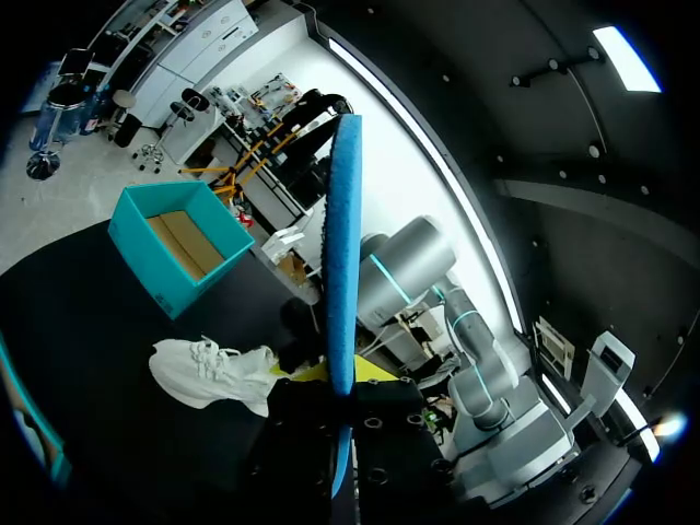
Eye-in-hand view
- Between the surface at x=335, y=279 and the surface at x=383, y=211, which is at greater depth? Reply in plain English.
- Comparing how far the surface at x=335, y=279 and the surface at x=383, y=211 are from the camera, the farther is the surface at x=383, y=211.
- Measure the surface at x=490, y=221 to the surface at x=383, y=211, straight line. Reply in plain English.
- As the crow flies, the surface at x=490, y=221 to the surface at x=383, y=211 is 1.58 m.
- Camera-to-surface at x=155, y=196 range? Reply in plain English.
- Relative to the camera, the surface at x=155, y=196 sits at a depth of 0.44 m.
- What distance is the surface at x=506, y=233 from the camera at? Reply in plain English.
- The depth of the surface at x=506, y=233 is 2.83 m.
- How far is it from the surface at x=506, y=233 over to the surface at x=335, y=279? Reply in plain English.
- Measured point to point, the surface at x=506, y=233 and the surface at x=335, y=279 are 3.68 m apart.
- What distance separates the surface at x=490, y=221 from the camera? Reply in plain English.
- The photo places the surface at x=490, y=221 at a depth of 2.79 m.
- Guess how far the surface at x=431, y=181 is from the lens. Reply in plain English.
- The camera sees the surface at x=431, y=181 at a depth of 3.02 m.
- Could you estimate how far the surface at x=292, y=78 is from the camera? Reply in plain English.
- Measured from the camera, the surface at x=292, y=78 is 2.41 m away.
